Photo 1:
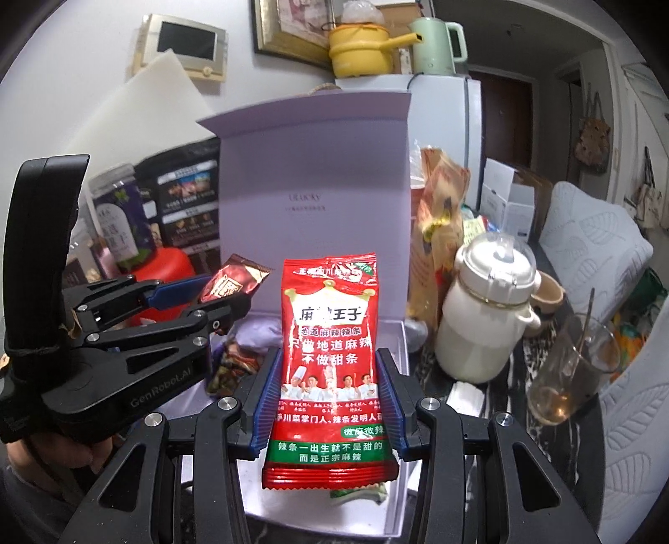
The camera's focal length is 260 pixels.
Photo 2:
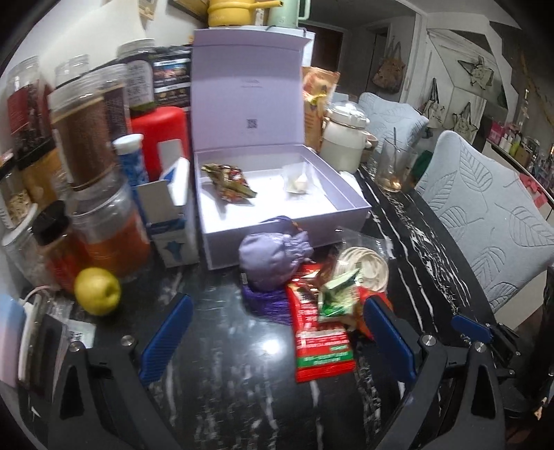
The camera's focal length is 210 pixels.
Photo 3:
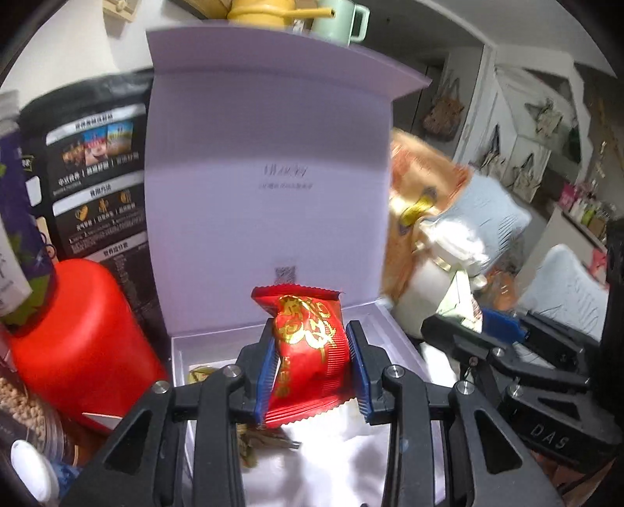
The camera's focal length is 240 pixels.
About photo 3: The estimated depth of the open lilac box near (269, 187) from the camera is 17.7 cm.
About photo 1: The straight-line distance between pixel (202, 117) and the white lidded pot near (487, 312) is 57.5 cm.
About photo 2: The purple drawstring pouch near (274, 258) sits 21.0 cm from the camera.
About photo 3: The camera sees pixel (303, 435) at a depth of 18.2 cm.
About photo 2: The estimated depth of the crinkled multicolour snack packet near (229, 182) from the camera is 30.8 cm.
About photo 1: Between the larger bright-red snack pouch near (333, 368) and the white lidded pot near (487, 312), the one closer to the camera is the larger bright-red snack pouch.
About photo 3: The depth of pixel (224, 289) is 18.7 cm.
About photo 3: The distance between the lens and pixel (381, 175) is 21.5 cm.
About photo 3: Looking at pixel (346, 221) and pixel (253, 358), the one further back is pixel (346, 221).
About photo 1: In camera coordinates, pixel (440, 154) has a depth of 26.7 cm.
